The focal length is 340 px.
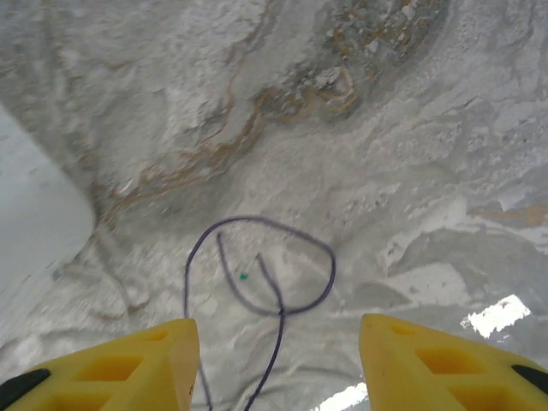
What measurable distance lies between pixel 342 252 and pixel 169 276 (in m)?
0.092

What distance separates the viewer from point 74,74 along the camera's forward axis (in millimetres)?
185

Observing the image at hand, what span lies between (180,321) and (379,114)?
0.391 feet

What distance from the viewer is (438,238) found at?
0.482 ft

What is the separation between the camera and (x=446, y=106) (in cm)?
14.3

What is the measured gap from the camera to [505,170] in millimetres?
140

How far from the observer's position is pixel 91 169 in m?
0.186

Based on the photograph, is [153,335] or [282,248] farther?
[282,248]

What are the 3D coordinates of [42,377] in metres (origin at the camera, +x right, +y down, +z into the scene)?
(-0.044, 0.032, 0.062)

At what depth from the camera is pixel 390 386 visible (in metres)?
0.072

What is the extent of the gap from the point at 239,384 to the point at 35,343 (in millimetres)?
131

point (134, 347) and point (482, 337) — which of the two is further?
point (482, 337)

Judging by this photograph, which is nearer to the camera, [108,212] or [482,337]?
[482,337]

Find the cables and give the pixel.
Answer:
[279, 312]

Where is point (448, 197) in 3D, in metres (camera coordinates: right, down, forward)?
(0.076, -0.004, 0.145)

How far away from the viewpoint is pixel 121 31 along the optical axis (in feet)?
0.580

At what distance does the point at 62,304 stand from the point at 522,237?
0.789 feet

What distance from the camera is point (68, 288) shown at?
19.4 centimetres
